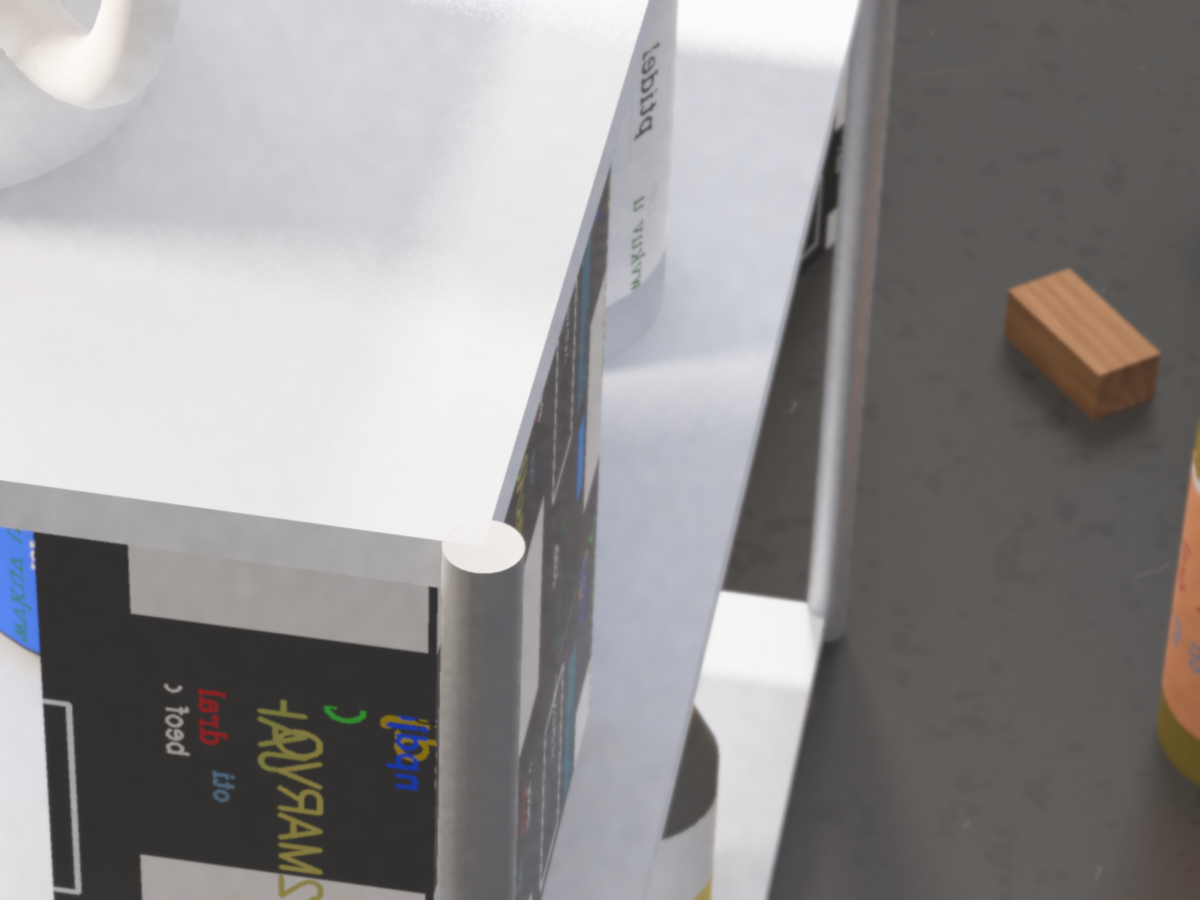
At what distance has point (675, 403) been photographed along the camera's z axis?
987 mm

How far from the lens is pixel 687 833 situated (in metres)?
1.14

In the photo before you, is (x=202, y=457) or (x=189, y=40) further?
(x=189, y=40)

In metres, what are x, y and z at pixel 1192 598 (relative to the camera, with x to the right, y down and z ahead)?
(0.149, 0.037, 1.215)

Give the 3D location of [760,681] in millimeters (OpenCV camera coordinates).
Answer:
(42, 60, 1257)

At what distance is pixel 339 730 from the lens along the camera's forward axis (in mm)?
707

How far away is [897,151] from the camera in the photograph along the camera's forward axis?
4.776 ft

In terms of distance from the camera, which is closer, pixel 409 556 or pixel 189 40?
pixel 409 556

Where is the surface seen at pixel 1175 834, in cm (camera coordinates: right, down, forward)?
(14.6, 9.8, 122.8)

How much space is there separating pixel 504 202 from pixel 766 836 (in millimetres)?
567

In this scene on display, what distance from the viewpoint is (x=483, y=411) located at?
62.6cm

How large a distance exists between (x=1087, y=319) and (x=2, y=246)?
750 mm

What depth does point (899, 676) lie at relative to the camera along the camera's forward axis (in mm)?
1272

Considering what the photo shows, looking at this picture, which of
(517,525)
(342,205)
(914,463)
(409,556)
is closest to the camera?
(409,556)

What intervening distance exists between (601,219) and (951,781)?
439mm

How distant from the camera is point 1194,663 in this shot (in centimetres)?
122.3

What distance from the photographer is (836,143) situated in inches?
54.81

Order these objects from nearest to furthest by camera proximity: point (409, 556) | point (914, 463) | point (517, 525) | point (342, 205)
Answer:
1. point (409, 556)
2. point (342, 205)
3. point (517, 525)
4. point (914, 463)

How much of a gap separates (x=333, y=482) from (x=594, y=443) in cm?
25.2

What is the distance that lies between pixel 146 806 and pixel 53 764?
0.01m

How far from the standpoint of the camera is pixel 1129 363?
135.3cm

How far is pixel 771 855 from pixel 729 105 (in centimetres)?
22.4
